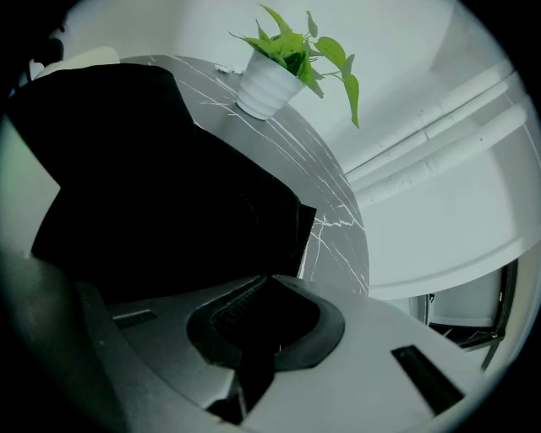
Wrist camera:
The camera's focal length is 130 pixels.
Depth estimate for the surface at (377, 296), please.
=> 61.3 cm, roughly.
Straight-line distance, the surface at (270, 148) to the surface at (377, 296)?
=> That's roughly 105.3 cm.
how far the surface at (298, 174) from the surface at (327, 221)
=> My estimate is 9.4 cm.
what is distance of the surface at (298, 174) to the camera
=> About 20.9 cm.
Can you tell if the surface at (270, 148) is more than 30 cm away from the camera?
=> No
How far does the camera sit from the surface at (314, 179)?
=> Depth: 23.9 cm.
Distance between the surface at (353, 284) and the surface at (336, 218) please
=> Estimated: 13.1 cm.
